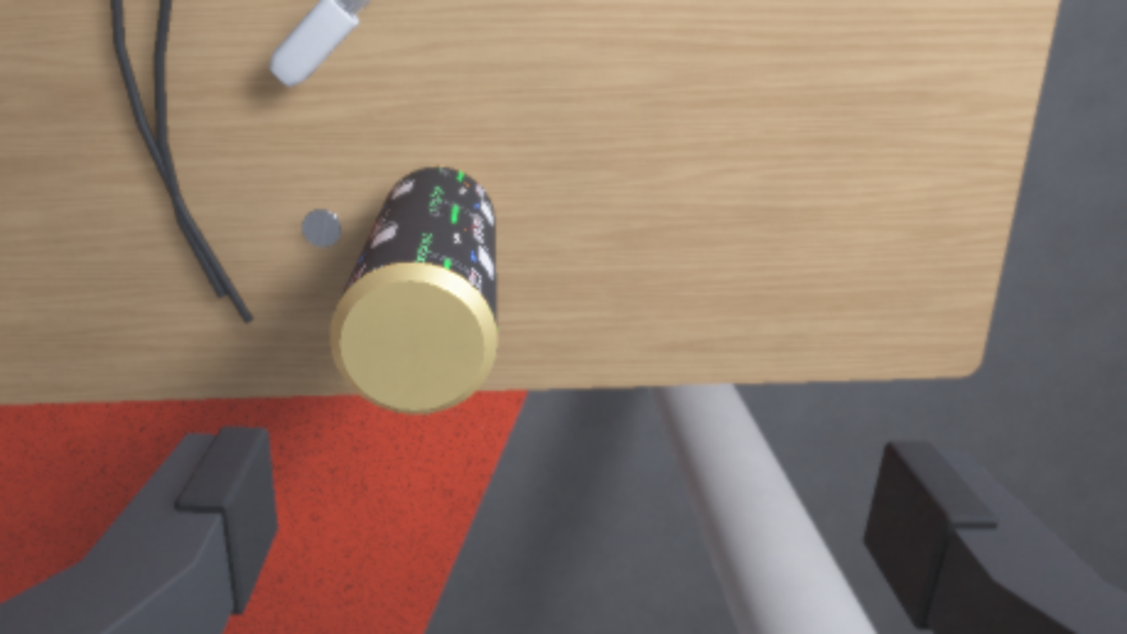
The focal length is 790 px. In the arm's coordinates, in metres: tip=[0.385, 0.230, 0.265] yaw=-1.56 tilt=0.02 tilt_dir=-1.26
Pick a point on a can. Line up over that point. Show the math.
Can: pixel (421, 296)
Spot straight below the gripper: (515, 117)
Gap right in the image ≈ -0.031 m
Gap up in the image ≈ -0.031 m
Image right, in the arm's axes = (cos(yaw), sin(yaw)) = (cos(-1.56), sin(-1.56)) = (0.011, -1.000)
Image up, in the arm's axes = (-sin(yaw), cos(yaw)) = (1.000, 0.011)
Move = gap right * image right + gap up * image up = -0.031 * (0.011, -1.000) + (-0.031) * (1.000, 0.011) = (-0.031, 0.031) m
New position = tip + move = (0.385, 0.230) + (-0.031, 0.031) = (0.354, 0.261) m
Distance to move = sqrt((-0.031)^2 + 0.031^2) = 0.044 m
Lined up before moving (within 0.02 m)? 0.044 >= 0.02, so no
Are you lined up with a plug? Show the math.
Plug: pixel (322, 30)
Spot straight below the gripper: (515, 117)
Gap right in the image ≈ -0.081 m
Gap up in the image ≈ 0.037 m
Image right, in the arm's axes = (cos(yaw), sin(yaw)) = (cos(-1.56), sin(-1.56)) = (0.011, -1.000)
Image up, in the arm's axes = (-sin(yaw), cos(yaw)) = (1.000, 0.011)
Move = gap right * image right + gap up * image up = -0.081 * (0.011, -1.000) + 0.037 * (1.000, 0.011) = (0.036, 0.081) m
New position = tip + move = (0.385, 0.230) + (0.036, 0.081) = (0.421, 0.311) m
Distance to move = sqrt(0.036^2 + 0.081^2) = 0.089 m
Lined up (within 0.02 m)? 0.089 >= 0.02, so no
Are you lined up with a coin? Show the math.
Coin: pixel (322, 227)
Spot straight below the gripper: (515, 117)
Gap right in the image ≈ -0.089 m
Gap up in the image ≈ -0.052 m
Image right, in the arm's axes = (cos(yaw), sin(yaw)) = (cos(-1.56), sin(-1.56)) = (0.011, -1.000)
Image up, in the arm's axes = (-sin(yaw), cos(yaw)) = (1.000, 0.011)
Move = gap right * image right + gap up * image up = -0.089 * (0.011, -1.000) + (-0.052) * (1.000, 0.011) = (-0.053, 0.088) m
New position = tip + move = (0.385, 0.230) + (-0.053, 0.088) = (0.332, 0.318) m
Distance to move = sqrt((-0.053)^2 + 0.088^2) = 0.103 m
Lined up (within 0.02 m)? 0.103 >= 0.02, so no
